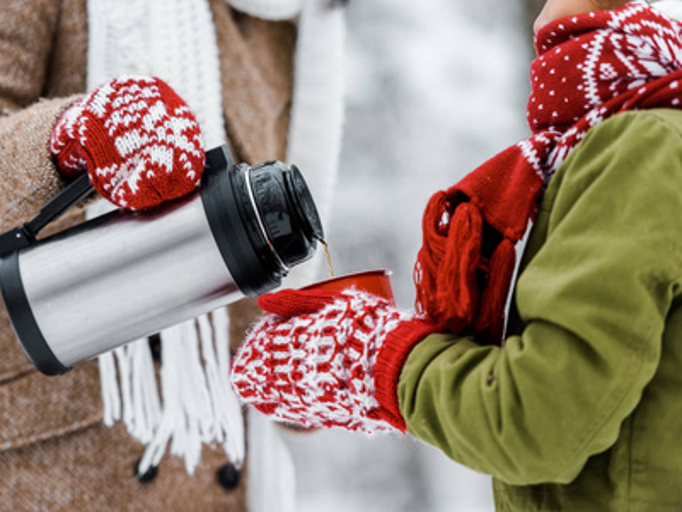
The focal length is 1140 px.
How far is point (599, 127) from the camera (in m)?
0.847
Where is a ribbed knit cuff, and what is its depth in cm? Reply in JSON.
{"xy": [394, 367], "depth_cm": 88.4}
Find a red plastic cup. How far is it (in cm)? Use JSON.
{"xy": [360, 284], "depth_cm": 99.8}
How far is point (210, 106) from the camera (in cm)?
129.2
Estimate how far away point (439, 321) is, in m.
0.909
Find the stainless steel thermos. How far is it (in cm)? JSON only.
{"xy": [152, 260], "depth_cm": 101.1}
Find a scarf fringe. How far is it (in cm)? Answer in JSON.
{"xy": [179, 396], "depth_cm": 129.3}
